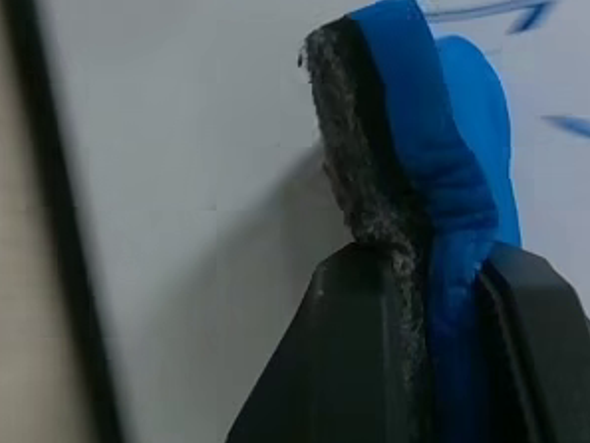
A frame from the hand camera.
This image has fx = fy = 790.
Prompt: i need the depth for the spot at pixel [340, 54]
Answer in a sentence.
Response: The distance between the camera and the spot at pixel [340, 54] comes out to 9.2 centimetres.

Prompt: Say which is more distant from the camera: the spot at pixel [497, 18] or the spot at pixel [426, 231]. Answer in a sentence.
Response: In this photo, of the spot at pixel [497, 18] and the spot at pixel [426, 231], the more distant one is the spot at pixel [497, 18].

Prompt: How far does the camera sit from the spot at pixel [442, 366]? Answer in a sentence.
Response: Looking through the camera, the spot at pixel [442, 366] is about 7.6 centimetres away.

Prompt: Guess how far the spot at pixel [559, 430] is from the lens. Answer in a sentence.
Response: As far as I can tell, the spot at pixel [559, 430] is 6.4 centimetres from the camera.

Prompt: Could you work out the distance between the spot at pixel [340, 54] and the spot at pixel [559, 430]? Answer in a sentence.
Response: From the spot at pixel [340, 54] to the spot at pixel [559, 430] it is 4.9 centimetres.

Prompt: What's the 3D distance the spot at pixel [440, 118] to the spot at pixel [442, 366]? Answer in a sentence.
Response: From the spot at pixel [440, 118] to the spot at pixel [442, 366] it is 2.7 centimetres.

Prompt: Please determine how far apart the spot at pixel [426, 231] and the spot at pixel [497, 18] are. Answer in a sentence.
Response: A straight line from the spot at pixel [426, 231] to the spot at pixel [497, 18] would be 5.6 centimetres long.

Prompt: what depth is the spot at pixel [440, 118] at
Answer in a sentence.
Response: From the viewpoint of this photo, the spot at pixel [440, 118] is 8.5 centimetres away.

